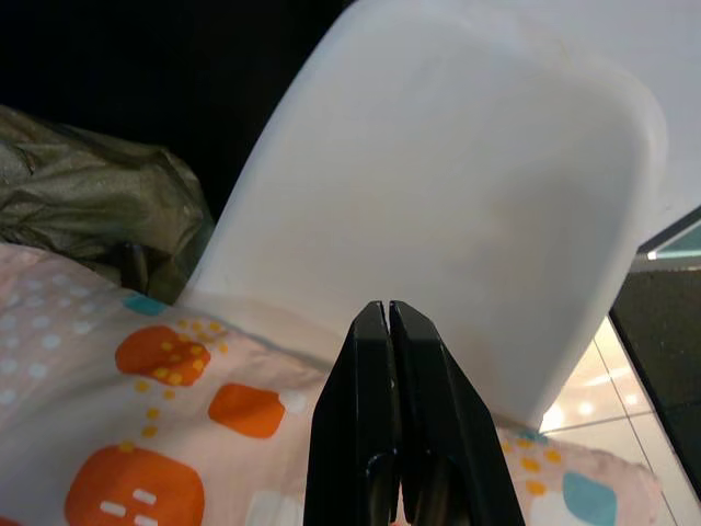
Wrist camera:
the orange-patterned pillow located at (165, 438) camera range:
28.2 cm
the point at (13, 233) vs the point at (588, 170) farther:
the point at (13, 233)
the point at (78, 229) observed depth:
44.2 cm
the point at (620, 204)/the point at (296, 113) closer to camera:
the point at (620, 204)
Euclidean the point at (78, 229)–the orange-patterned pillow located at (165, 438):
26.5 cm
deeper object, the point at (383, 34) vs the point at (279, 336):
the point at (279, 336)
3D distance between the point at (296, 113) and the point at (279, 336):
19.2 cm
